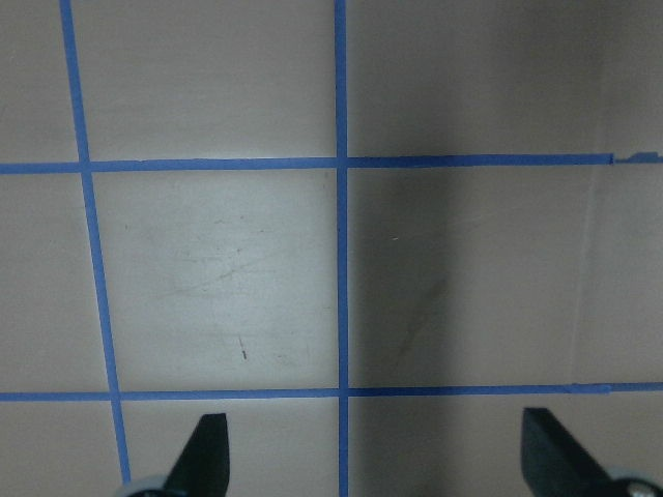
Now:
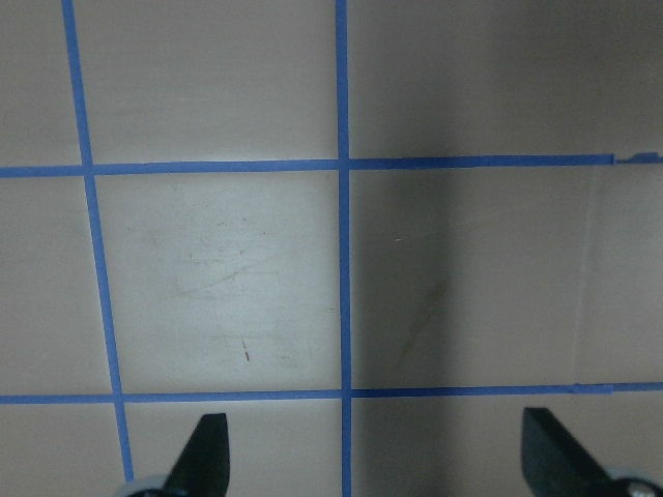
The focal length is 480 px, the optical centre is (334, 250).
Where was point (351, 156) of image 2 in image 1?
[349, 155]
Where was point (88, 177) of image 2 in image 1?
[85, 174]
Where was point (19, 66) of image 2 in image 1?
[16, 63]
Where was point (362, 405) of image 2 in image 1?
[359, 404]
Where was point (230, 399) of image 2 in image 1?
[227, 397]
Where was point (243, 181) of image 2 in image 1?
[241, 179]
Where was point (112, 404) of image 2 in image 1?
[109, 402]
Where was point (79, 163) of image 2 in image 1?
[76, 159]
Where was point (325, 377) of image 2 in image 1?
[322, 376]
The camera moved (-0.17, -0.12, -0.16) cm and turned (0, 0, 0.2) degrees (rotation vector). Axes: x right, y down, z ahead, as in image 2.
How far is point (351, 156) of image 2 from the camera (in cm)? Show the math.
In image 1: (349, 155)
Lens distortion: small
Corrected for the turn = (349, 155) rotated by (0, 0, -0.2) degrees = (349, 155)
Disparity in x = 349 − 351 = -2 px, too small to triangulate
Depth by eye ≈ 45.1 cm
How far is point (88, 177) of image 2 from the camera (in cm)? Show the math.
In image 1: (85, 174)
Lens distortion: small
Corrected for the turn = (85, 174) rotated by (0, 0, -0.2) degrees = (85, 175)
Disparity in x = 85 − 88 = -3 px, too small to triangulate
Depth by eye ≈ 45.3 cm
